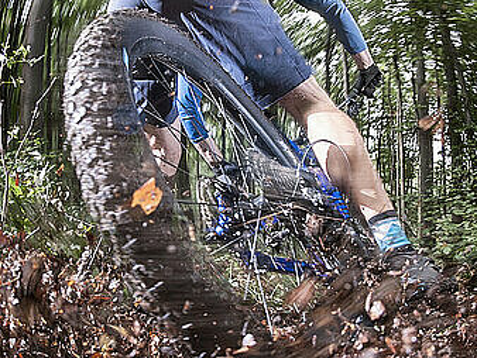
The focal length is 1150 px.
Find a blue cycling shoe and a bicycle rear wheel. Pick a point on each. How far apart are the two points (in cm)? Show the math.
Blue cycling shoe: at (415, 272), depth ≈ 266.2 cm
Bicycle rear wheel: at (195, 183), depth ≈ 262.1 cm
Offset across the image ≈ 54.7 cm
Depth offset = 266.2 − 262.1 = 4.1 cm
Straight-line distance = √(offset across the image² + depth offset²) = √(54.7² + 4.1²) = 54.9 cm
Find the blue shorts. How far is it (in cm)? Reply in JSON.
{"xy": [216, 16], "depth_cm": 268.3}
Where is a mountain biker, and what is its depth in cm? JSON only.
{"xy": [267, 69], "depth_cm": 271.9}
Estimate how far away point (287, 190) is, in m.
2.67
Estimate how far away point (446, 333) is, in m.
2.60
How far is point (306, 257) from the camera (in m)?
2.64
